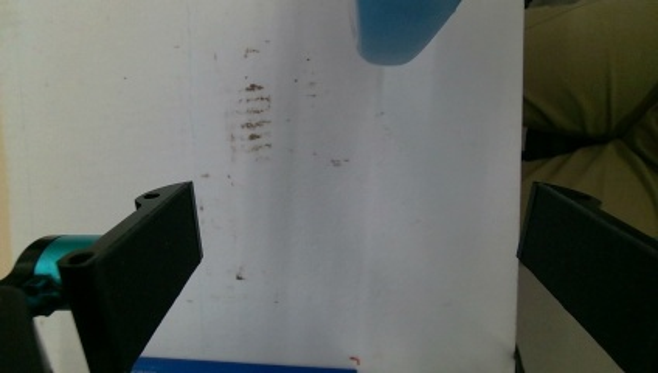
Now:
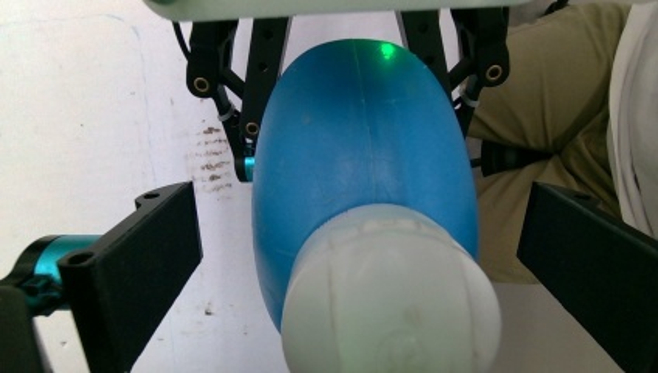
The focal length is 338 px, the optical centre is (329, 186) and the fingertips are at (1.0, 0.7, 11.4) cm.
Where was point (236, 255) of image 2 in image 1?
[271, 219]
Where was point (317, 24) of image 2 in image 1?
out of view
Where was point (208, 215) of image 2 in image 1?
[245, 176]
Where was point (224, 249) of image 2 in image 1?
[259, 212]
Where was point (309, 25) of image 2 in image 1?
out of view
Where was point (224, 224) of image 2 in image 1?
[261, 186]
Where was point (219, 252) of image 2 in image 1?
[254, 215]
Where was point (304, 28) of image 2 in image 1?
out of view
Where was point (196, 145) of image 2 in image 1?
[237, 102]
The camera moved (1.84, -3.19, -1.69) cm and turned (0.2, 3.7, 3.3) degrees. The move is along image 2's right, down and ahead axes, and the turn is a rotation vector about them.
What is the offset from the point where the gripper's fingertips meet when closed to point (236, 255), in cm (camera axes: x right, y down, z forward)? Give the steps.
In image 1: (271, 219)
Lens distortion: small
With the camera's turn undone = (271, 219) rotated by (-0.2, -3.7, -3.3) degrees = (250, 225)
Shift in y = 225 − 255 = -30 px
Pixels from centre = 225 − 186 = 39 px
Depth = (focal length × move down − pixels from centre × move ahead) ÷ shift = (338 × (-3.19) − 39 × (-1.69)) ÷ (-30) = (-1078.22 − (-65.91)) ÷ (-30) = -1012.31 ÷ (-30) = 33.7 cm
Right of the camera = (x − centre x) × depth ÷ focal length = (236 − 329) × 33.7 ÷ 338 = -9.3 cm
Down from the camera = (y − centre y) × depth ÷ focal length = (255 − 186) × 33.7 ÷ 338 = 6.9 cm
From the fingertips = (right, down, depth) − fingertips = (-9.3, 6.9, 33.7) − (1.0, 0.7, 11.4) = (-10.3, 6.2, 22.3) cm
If I closed now, would that point be between the fingertips? no
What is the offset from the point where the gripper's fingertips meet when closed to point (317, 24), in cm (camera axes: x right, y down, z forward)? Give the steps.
In image 1: out of view, so can't triangulate
Estimated depth ≈ 31.6 cm
Right of the camera ≈ -1.1 cm
Down from the camera ≈ -15.3 cm
From the fingertips = (right, down, depth) − fingertips = (-1.1, -15.3, 31.6) − (1.0, 0.7, 11.4) = (-2.1, -16.0, 20.2) cm
If I closed now, would that point be between the fingertips? no
